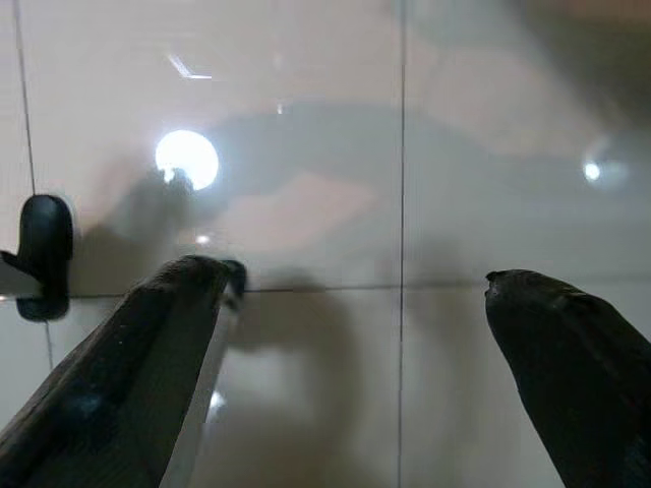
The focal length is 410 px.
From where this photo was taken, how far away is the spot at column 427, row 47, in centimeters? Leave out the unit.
65.2

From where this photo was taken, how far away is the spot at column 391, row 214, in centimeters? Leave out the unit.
66.2

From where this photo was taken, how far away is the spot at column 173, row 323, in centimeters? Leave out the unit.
7.1

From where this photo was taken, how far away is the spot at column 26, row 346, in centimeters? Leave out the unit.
60.3

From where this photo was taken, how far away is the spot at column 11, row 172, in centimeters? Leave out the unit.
59.7

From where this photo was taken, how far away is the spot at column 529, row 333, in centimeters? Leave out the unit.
8.5

